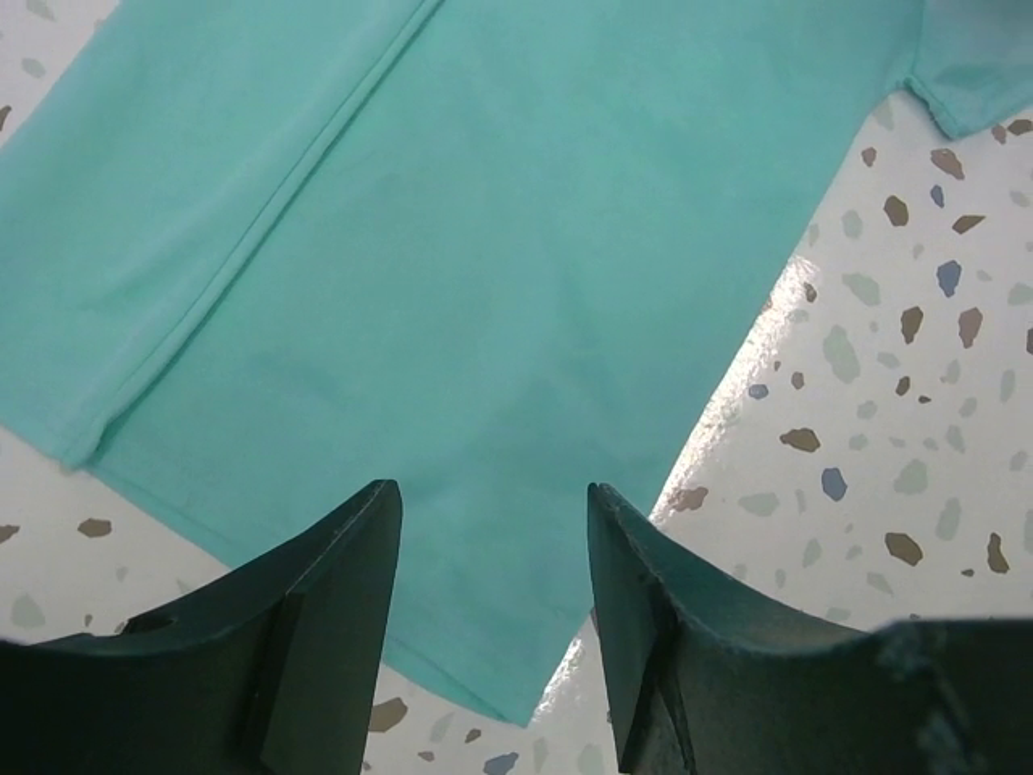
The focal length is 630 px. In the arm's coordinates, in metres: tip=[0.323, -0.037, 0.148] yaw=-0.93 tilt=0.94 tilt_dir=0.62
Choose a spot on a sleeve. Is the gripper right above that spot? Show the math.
Sleeve: pixel (970, 73)
Going straight down, the gripper lands at: (495, 477)
Offset right in the image: about 0.245 m
Offset up in the image: about 0.208 m
Image right, in the arm's axes = (cos(yaw), sin(yaw)) = (cos(-0.93), sin(-0.93)) = (0.598, -0.802)
Image up, in the arm's axes = (-sin(yaw), cos(yaw)) = (0.802, 0.598)
Move = offset right * image right + offset up * image up = 0.245 * (0.598, -0.802) + 0.208 * (0.802, 0.598) = (0.313, -0.072) m
New position = tip + move = (0.323, -0.037) + (0.313, -0.072) = (0.636, -0.109) m
Length of the move = sqrt(0.313^2 + (-0.072)^2) = 0.321 m
Lined up (within 0.02 m)? 0.321 >= 0.02, so no
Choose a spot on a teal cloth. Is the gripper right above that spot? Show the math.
Teal cloth: pixel (457, 249)
Going straight down, the gripper lands at: (495, 477)
Offset right in the image: about -0.018 m
Offset up in the image: about 0.106 m
Image right, in the arm's axes = (cos(yaw), sin(yaw)) = (cos(-0.93), sin(-0.93)) = (0.598, -0.802)
Image up, in the arm's axes = (-sin(yaw), cos(yaw)) = (0.802, 0.598)
Move = offset right * image right + offset up * image up = -0.018 * (0.598, -0.802) + 0.106 * (0.802, 0.598) = (0.074, 0.078) m
New position = tip + move = (0.323, -0.037) + (0.074, 0.078) = (0.397, 0.041) m
Length of the move = sqrt(0.074^2 + 0.078^2) = 0.108 m
Lined up (within 0.02 m)? 0.108 >= 0.02, so no
